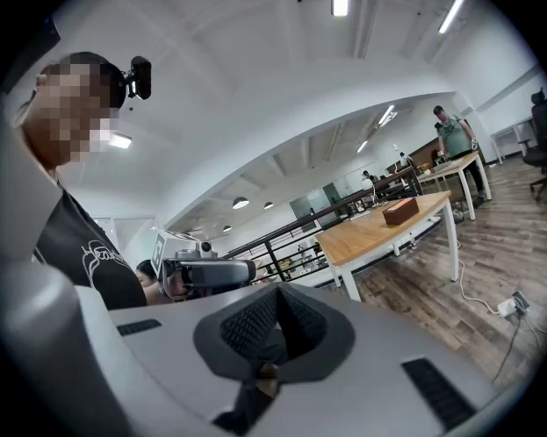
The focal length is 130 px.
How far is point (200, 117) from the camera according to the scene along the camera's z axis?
2.068m

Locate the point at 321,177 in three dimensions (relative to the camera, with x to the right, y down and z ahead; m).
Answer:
(2.746, -2.327, 7.085)

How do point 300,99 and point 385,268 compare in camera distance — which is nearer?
point 385,268

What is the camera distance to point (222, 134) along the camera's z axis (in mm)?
2105

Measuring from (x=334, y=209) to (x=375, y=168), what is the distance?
7.106 meters

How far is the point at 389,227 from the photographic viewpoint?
2.203 ft

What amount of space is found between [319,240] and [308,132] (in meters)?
1.666

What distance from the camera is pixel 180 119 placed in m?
1.911

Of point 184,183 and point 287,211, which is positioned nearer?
point 184,183

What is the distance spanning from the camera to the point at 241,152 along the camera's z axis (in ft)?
6.705

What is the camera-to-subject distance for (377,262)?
1525mm

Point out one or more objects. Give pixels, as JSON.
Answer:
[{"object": "holder", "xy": [399, 211]}]

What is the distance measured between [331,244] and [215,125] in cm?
276.1

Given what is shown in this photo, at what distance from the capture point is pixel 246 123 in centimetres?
199.7

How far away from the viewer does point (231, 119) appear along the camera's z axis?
2.038m

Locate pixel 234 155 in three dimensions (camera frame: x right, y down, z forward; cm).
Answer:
(-65.9, -106.5, 207.9)

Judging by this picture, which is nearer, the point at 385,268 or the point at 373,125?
the point at 385,268

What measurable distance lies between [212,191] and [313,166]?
6.315m
